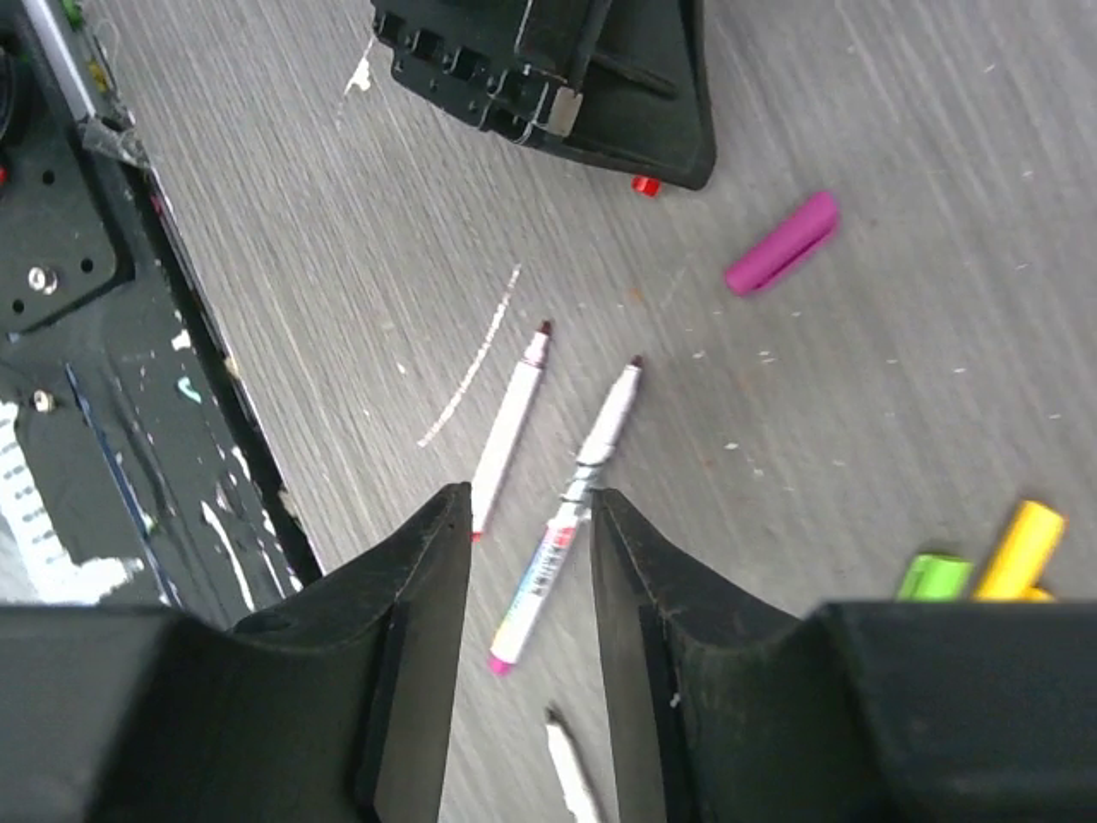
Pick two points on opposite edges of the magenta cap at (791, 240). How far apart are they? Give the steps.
True size ≈ 4.3 cm
Endpoints: (732, 292), (836, 203)
Size in the image = √((836 - 732)² + (292 - 203)²) = 137 px
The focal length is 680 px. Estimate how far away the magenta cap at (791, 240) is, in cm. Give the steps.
Distance = focal length · true size / size in the image = 680 · 4.3 / 137 = 21.3 cm
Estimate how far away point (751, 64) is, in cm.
22.8
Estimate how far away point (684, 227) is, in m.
0.238
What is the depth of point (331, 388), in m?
0.272
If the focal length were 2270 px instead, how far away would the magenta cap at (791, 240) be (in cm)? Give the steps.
Distance = focal length · true size / size in the image = 2270 · 4.3 / 137 = 71.2 cm
